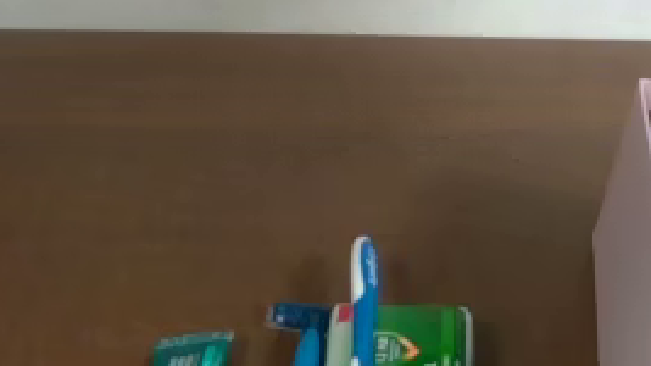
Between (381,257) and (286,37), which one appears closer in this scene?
(381,257)

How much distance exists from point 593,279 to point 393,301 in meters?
0.101

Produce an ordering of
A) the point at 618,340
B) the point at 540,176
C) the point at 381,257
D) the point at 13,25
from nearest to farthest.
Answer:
the point at 618,340 → the point at 381,257 → the point at 540,176 → the point at 13,25

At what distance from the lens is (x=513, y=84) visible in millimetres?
566

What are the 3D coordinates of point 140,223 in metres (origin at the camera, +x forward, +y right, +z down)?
(0.405, -0.095, 0.020)

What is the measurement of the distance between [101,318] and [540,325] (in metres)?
0.195

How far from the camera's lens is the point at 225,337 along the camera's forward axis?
0.325 metres

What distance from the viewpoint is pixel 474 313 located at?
14.36 inches

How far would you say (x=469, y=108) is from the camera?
1.738ft

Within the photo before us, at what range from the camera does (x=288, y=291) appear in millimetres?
370

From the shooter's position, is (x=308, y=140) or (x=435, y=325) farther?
(x=308, y=140)

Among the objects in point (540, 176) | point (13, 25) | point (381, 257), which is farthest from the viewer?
point (13, 25)

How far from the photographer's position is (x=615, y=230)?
1.156 feet

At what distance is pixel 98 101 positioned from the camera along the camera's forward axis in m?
0.511

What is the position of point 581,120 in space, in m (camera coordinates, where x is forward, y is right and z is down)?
(0.525, 0.168, -0.042)

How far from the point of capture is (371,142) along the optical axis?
485 millimetres

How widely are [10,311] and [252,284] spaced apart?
0.353 ft

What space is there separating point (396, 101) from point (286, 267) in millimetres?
190

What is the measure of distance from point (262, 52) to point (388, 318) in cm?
31.9

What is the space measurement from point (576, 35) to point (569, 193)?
234 millimetres

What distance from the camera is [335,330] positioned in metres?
0.310

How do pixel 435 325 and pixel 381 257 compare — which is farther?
pixel 381 257

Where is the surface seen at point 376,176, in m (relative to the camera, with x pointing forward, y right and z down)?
(0.454, 0.029, -0.004)
